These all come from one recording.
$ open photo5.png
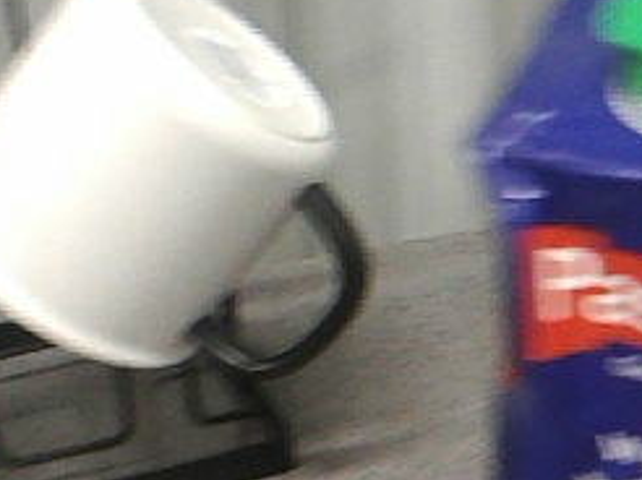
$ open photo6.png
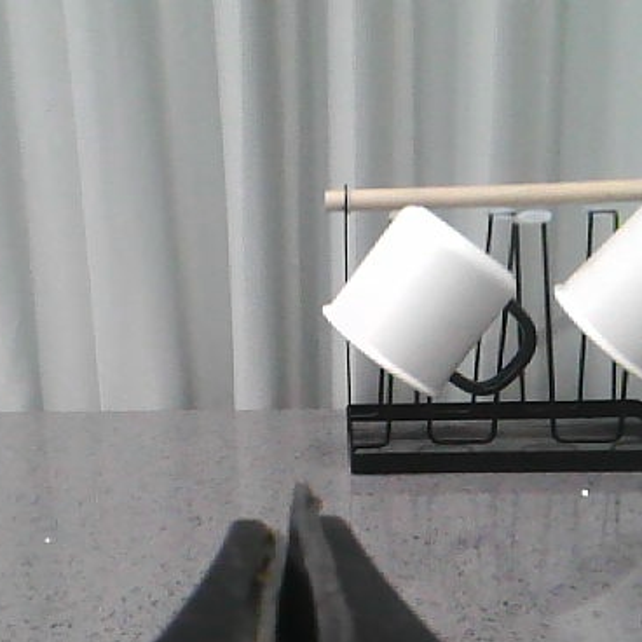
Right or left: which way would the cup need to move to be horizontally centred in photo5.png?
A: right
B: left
A: right
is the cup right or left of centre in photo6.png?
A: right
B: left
A: right
